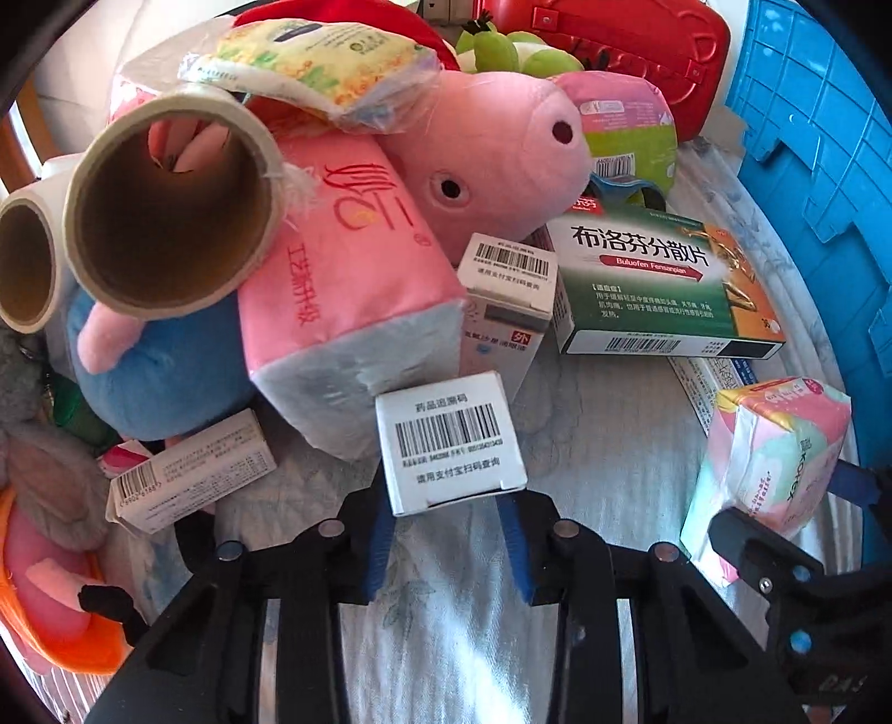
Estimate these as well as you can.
Input: Of the two, the pink pig plush and the pink tissue pack, which is closest to the camera?
Output: The pink tissue pack is the nearer one.
Input: Please tell me the depth of the barcode as seen from the camera. Report lengths in mm.
Output: Roughly 72 mm.
Input: I'd like to know the distance between the barcode @ x=451, y=439 and the pink pig plush @ x=479, y=162. Report lengths in mm.
Output: That's roughly 85 mm.
Input: What's the physical length of the barcode in mm?
Output: It's 21 mm long.
